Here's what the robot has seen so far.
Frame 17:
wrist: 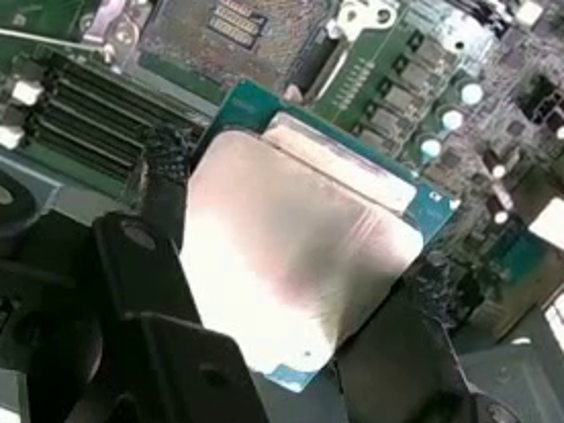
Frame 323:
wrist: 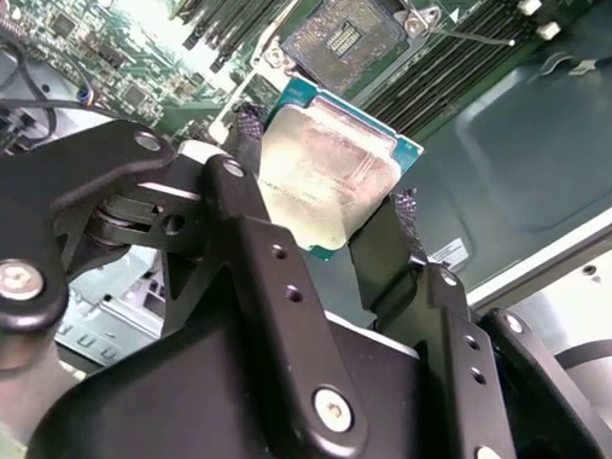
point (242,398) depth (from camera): 7 centimeters.
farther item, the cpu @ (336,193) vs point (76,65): Point (76,65).
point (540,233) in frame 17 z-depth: 33 centimeters.
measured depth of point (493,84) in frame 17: 33 centimeters.
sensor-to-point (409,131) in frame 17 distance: 34 centimeters.
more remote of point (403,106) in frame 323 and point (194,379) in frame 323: Point (403,106) in frame 323.
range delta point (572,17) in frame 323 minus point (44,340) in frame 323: 23 centimeters.
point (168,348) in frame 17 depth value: 9 centimeters.
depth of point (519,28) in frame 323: 29 centimeters.
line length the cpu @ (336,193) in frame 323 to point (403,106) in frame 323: 19 centimeters.
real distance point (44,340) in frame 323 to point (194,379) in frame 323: 2 centimeters.
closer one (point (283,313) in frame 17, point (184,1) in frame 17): Point (283,313) in frame 17.
